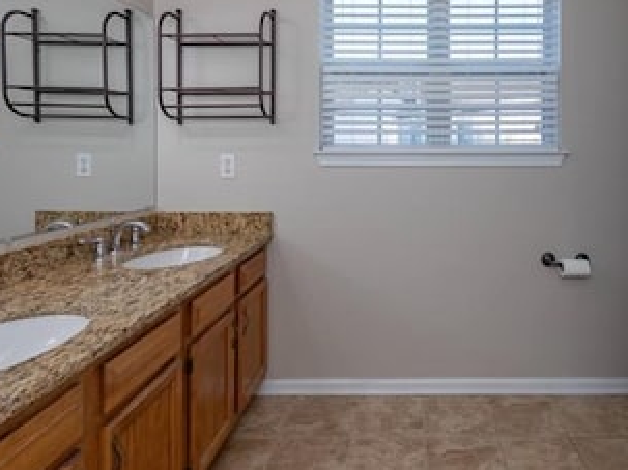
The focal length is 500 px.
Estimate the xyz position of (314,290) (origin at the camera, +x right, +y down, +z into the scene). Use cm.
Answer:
(4, 25, 252)

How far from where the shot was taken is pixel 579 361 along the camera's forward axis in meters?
2.32

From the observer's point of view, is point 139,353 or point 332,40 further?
point 332,40

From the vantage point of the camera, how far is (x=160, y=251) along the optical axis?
2304 mm

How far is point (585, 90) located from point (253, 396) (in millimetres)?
2120

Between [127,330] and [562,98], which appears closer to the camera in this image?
[127,330]

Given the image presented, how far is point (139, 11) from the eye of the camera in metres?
2.31

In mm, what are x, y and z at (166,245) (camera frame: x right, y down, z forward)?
(-601, 14, 2395)

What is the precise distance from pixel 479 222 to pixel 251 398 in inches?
51.1

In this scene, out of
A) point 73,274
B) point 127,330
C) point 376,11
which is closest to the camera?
point 127,330

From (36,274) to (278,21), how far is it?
1.40 metres

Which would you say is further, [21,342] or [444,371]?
[444,371]

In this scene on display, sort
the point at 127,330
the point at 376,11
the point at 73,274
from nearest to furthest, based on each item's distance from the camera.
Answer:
1. the point at 127,330
2. the point at 73,274
3. the point at 376,11

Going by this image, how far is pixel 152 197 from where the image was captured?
8.41 ft

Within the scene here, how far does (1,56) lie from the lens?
167cm

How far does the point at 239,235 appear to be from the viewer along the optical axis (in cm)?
252

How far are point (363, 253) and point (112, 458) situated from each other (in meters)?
1.35

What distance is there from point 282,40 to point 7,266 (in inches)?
54.4

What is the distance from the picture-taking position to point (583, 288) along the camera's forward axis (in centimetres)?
226

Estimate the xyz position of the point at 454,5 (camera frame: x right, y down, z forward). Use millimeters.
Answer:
(685, -1111, 2159)

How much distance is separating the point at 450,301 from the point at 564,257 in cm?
59

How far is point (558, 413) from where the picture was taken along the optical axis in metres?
2.23

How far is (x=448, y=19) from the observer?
218 centimetres
